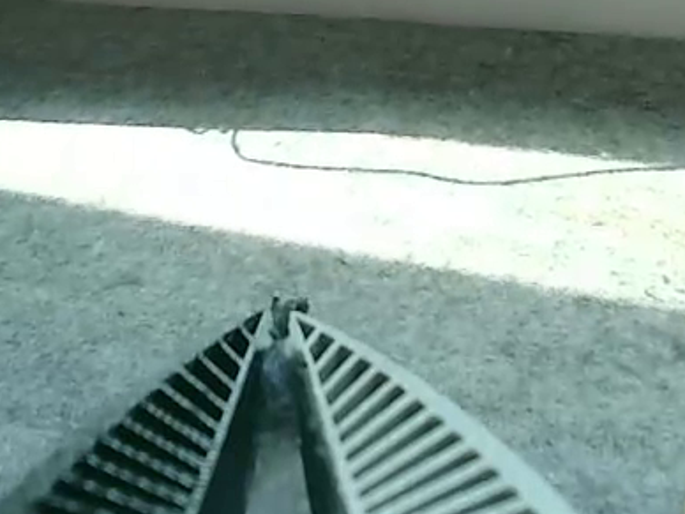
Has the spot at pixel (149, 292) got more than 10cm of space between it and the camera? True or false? true
